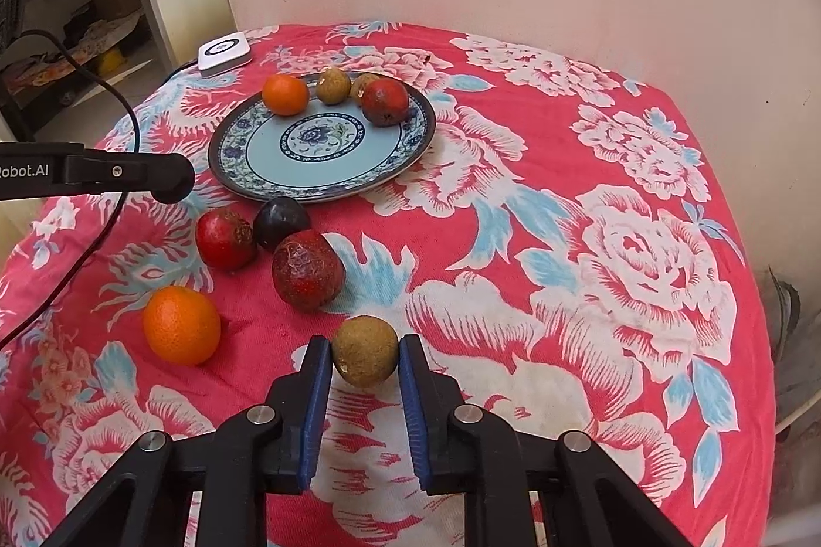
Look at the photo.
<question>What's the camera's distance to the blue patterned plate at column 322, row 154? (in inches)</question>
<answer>8.6 in.</answer>
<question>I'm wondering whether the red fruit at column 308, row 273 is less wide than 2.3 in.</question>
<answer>Yes.</answer>
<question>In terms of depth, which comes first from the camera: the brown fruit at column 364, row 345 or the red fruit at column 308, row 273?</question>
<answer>The brown fruit.</answer>
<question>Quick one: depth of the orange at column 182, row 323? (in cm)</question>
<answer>12.9 cm.</answer>
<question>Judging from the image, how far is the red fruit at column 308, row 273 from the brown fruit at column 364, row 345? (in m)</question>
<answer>0.039 m.</answer>
